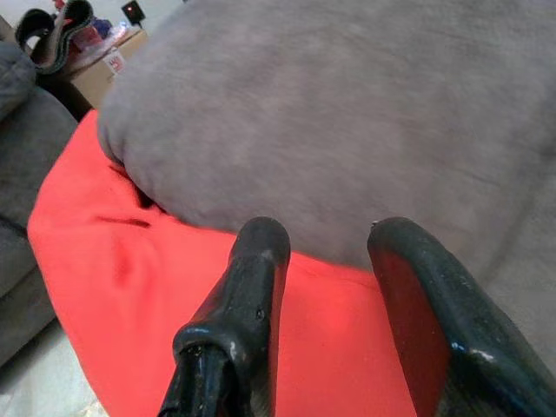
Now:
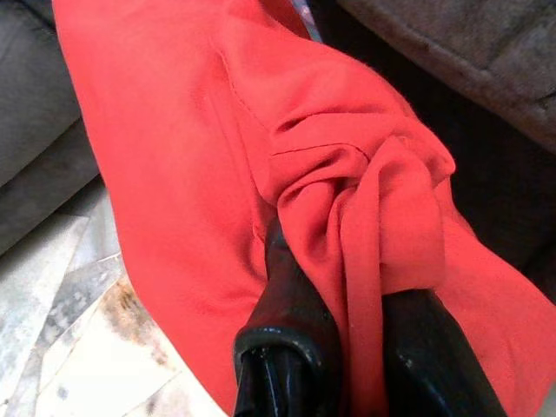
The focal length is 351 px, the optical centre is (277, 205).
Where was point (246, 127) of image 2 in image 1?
[134, 306]
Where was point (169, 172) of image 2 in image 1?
[90, 341]
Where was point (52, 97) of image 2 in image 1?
out of view
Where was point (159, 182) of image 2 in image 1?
[82, 349]
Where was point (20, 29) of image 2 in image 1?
out of view
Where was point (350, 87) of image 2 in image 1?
[182, 281]
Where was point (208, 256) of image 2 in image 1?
[116, 397]
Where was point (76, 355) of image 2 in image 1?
out of view
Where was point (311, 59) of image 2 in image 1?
[166, 265]
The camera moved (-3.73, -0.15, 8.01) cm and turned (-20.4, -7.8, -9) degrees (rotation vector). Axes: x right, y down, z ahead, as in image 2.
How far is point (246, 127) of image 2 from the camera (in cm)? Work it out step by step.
In image 1: (134, 306)
Lens distortion: small
With the camera's turn undone = (134, 306) rotated by (20.4, 7.8, 9) degrees = (187, 159)
Shift in x = 187 - 246 = -59 px
Pixels from centre = 187 - 277 = -90 px
Depth = (focal length × move right - pixels from centre × move ahead) / shift = (351 × (-3.73) - (-90) × 8.01) / (-59) = (-1309.23 - (-720.9)) / (-59) = -588.33 / (-59) = 10.0 cm
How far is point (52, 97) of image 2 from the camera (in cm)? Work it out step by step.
In image 1: out of view, so can't triangulate
Estimated depth ≈ 58.2 cm
